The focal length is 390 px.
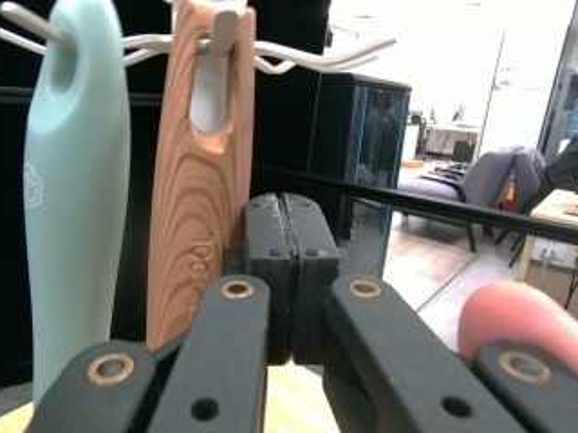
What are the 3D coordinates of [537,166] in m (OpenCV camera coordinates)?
(1.853, -0.374, 3.099)

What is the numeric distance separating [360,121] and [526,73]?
3.67 m

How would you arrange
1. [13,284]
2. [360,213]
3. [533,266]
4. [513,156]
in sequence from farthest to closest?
[513,156], [360,213], [533,266], [13,284]

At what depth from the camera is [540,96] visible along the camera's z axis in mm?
4220

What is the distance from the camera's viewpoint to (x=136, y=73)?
1118 mm

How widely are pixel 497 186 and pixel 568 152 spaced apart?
1.822ft

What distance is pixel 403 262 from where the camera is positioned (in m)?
2.81

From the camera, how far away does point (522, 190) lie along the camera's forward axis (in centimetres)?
319.2

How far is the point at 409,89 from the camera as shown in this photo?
6.100ft

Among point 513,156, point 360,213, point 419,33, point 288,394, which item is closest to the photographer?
point 288,394

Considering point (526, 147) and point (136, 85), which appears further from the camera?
point (526, 147)

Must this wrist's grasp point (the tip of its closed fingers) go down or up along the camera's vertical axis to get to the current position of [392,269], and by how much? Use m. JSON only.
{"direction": "down", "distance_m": 0.345}

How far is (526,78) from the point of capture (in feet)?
14.06

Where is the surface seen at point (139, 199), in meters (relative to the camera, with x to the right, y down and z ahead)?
(-0.475, -0.055, 1.213)

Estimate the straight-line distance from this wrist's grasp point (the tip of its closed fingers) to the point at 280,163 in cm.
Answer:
138.1

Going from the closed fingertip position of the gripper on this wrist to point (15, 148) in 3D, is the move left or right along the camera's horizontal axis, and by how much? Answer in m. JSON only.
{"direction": "left", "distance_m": 0.698}

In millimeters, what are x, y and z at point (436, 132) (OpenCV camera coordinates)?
(1771, -1021, 4922)

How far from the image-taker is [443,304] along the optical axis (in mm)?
2256

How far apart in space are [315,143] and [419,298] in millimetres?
1263

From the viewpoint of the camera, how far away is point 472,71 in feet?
15.00

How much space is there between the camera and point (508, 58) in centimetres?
436.1

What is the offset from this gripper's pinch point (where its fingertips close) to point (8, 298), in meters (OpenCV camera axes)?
(-0.785, 0.224, 0.916)

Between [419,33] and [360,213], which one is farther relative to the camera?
[419,33]

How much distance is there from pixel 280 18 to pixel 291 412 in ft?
3.96

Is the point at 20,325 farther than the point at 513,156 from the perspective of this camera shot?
No

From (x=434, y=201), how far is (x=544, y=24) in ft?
13.66

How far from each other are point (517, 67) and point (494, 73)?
0.22 metres
